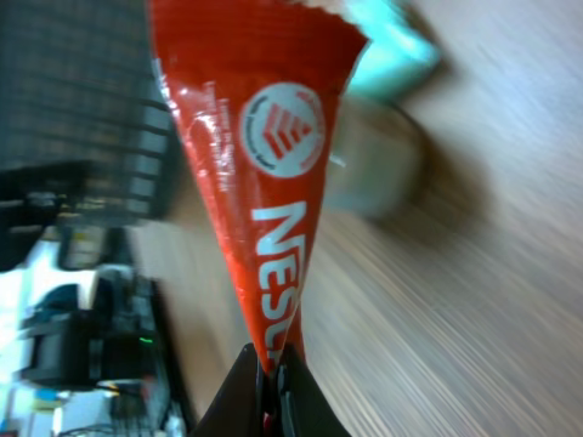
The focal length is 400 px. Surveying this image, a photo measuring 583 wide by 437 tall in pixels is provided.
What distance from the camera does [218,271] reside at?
44.6cm

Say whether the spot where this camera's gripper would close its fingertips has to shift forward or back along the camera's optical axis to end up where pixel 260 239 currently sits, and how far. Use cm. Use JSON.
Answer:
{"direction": "back", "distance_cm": 2.7}

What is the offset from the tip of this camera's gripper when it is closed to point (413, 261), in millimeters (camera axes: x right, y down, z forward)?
(72, -11, 126)

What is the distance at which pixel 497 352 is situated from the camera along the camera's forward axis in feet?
0.579

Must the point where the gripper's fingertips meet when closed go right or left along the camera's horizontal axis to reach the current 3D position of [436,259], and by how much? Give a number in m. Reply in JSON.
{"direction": "right", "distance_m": 0.081}

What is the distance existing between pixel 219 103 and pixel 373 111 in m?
0.168

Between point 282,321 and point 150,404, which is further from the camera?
point 150,404

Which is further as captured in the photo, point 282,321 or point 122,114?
point 122,114

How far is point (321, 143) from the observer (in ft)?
0.225

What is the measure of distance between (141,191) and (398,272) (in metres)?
0.465

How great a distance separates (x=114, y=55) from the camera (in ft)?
1.612

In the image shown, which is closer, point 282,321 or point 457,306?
point 282,321

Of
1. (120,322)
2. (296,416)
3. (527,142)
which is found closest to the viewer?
(296,416)

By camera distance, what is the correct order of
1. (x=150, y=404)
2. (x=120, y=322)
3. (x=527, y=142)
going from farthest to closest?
1. (x=120, y=322)
2. (x=150, y=404)
3. (x=527, y=142)

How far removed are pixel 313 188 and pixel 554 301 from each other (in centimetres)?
14.1

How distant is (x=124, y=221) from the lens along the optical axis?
0.595 m

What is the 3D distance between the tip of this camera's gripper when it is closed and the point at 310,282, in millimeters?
205

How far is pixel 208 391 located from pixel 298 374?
0.394 meters

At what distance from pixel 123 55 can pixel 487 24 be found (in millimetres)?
447

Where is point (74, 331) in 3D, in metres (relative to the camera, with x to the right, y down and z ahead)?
(-0.256, 0.134, 0.451)

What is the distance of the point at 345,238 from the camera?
271 millimetres

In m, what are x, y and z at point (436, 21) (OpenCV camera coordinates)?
(0.084, -0.114, 0.230)

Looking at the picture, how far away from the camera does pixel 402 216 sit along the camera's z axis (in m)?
0.231

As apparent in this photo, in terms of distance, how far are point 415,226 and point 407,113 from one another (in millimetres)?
69

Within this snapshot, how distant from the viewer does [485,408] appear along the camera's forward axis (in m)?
0.178

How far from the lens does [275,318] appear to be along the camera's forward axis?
0.234 ft

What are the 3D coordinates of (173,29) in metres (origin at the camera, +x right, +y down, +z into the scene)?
(-0.020, -0.032, 0.066)
